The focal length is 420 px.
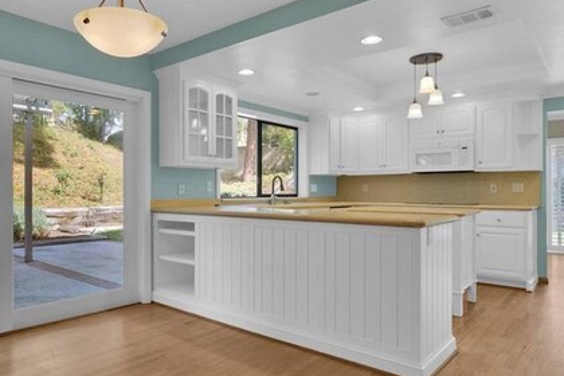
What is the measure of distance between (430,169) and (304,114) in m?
1.94

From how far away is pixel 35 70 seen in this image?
312 centimetres

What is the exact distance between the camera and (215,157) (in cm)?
429

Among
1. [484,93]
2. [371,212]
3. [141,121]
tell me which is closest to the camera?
[371,212]

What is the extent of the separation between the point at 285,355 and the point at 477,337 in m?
1.50

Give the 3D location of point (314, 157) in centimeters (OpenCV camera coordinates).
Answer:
(48, -46, 653)

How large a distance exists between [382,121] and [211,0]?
3919 millimetres

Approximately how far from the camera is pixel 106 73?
3.64 m

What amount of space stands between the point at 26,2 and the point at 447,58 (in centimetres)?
387

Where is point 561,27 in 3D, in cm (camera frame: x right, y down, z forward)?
(199, -115, 327)

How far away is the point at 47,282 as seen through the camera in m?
3.38

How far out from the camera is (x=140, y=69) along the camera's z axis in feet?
12.9

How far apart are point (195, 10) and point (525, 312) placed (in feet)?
12.6

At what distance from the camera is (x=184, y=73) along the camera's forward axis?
12.9ft

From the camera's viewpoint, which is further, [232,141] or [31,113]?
[232,141]

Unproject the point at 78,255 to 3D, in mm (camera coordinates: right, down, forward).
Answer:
(-1825, 608, 3595)

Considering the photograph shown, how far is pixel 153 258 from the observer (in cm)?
407

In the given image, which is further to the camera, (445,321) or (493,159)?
(493,159)

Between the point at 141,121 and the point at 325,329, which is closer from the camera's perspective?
the point at 325,329

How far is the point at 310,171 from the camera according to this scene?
6543mm

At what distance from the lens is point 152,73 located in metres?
4.05

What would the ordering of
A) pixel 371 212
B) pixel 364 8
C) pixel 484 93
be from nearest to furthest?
1. pixel 364 8
2. pixel 371 212
3. pixel 484 93

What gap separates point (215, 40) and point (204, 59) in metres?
0.27
